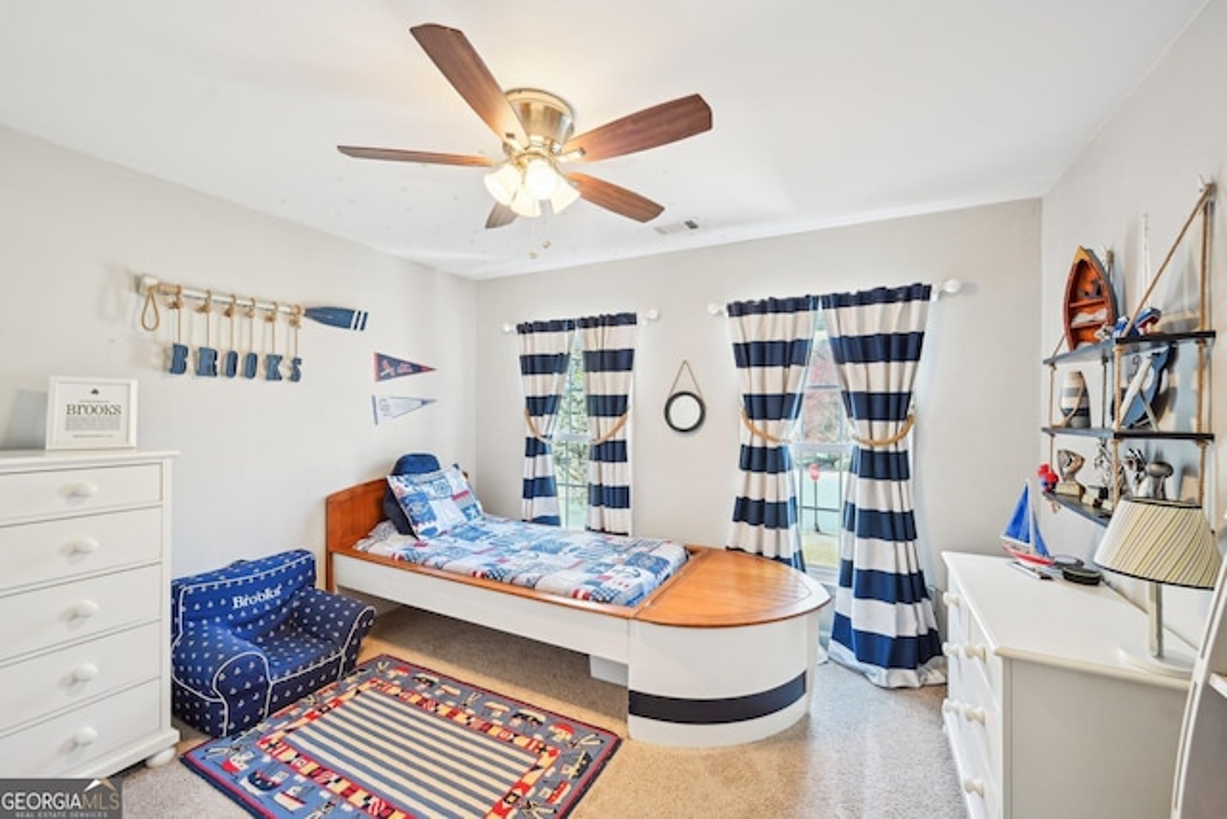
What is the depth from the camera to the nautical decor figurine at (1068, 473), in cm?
189.2
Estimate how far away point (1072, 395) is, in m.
1.799
